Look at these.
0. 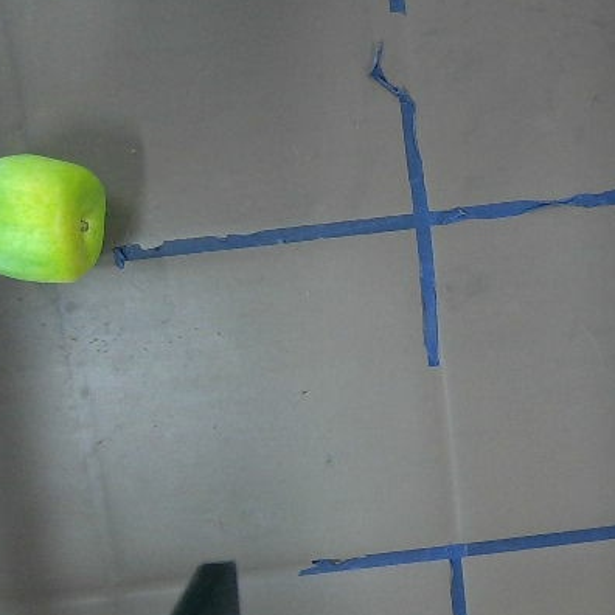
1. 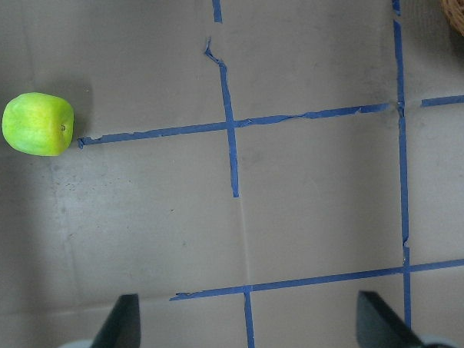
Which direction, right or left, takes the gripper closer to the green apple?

left

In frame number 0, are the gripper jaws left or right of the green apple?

right

